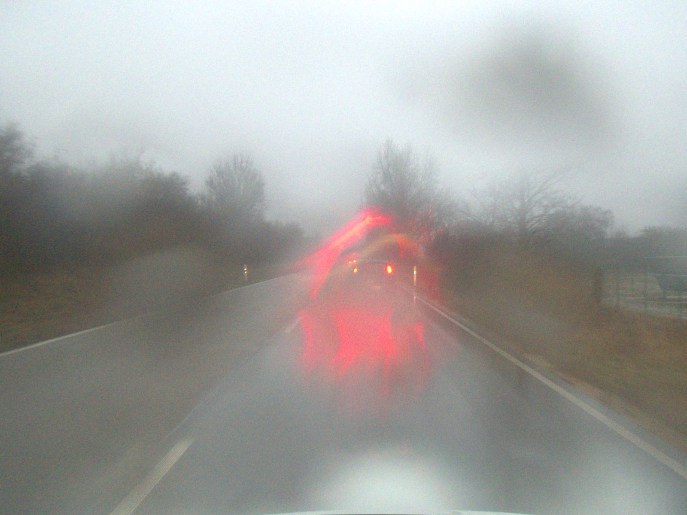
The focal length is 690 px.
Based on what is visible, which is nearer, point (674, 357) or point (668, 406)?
point (668, 406)

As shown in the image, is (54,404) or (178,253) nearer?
(54,404)

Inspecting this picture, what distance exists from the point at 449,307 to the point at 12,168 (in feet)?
46.0

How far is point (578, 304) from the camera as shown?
21.1 m

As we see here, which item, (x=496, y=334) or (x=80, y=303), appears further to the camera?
(x=80, y=303)

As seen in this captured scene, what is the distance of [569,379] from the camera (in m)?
9.06

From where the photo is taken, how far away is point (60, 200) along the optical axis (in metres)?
25.1

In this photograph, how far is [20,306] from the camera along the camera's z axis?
1786cm

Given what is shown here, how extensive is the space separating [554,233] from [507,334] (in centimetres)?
1843

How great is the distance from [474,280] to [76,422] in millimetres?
28672

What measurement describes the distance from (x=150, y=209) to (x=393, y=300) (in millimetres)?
15496

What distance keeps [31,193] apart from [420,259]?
2117 cm

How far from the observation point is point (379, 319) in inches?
892

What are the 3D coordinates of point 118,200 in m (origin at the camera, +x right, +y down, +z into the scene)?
(-9.85, -2.40, 30.78)

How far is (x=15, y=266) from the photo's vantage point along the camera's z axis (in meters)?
20.3

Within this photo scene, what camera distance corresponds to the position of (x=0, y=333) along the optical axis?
15.2 m

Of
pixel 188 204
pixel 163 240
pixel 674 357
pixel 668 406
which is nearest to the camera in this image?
pixel 668 406

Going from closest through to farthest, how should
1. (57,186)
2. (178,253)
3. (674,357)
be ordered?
(674,357)
(57,186)
(178,253)

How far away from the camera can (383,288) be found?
22.7 metres

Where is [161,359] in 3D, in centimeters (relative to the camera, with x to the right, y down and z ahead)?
(-263, 141, 1018)

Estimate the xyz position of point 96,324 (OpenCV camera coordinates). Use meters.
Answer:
(-5.38, 1.38, 15.34)

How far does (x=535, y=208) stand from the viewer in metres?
29.6

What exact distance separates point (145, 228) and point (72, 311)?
1342cm
